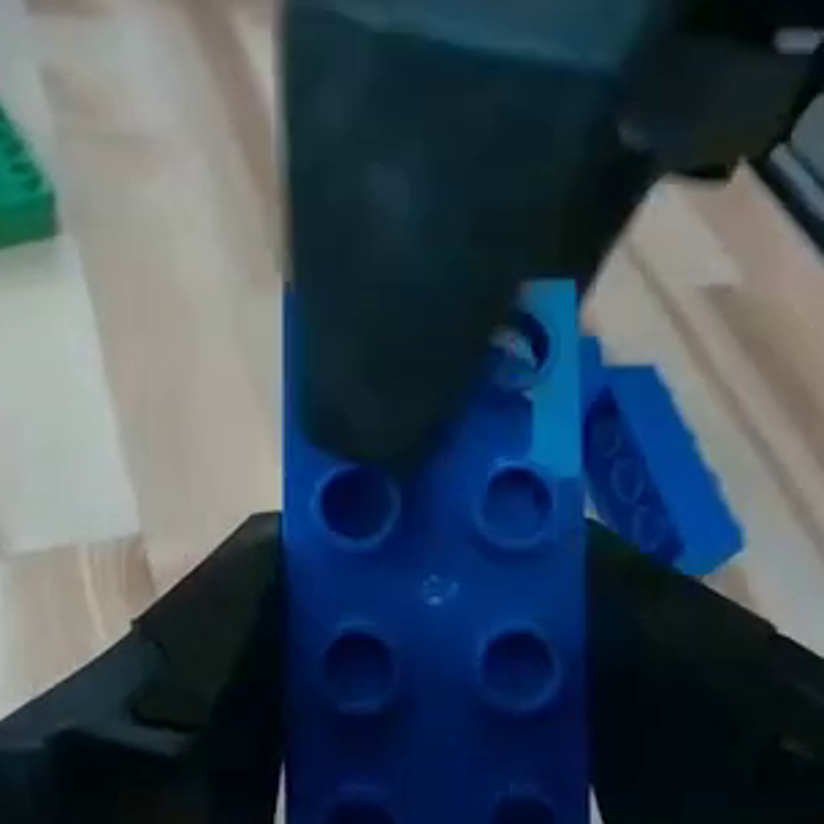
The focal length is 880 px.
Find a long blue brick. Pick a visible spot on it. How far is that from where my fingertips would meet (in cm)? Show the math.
Where the fingertips would meet: at (425, 552), depth ≈ 11.0 cm
Long blue brick: at (440, 635), depth ≈ 8.7 cm
Ahead = object depth - fingertip depth = 8.7 - 11.0 = -2.3 cm
Right of the fingertips ≈ -0.1 cm
Down from the fingertips ≈ 0.4 cm
Straight-line distance = sqrt(ahead^2 + right^2 + down^2) = sqrt((-2.3)^2 + (-0.1)^2 + 0.4^2) = 2.3 cm
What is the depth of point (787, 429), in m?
0.316
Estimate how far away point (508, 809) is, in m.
0.084
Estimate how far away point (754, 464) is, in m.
0.301
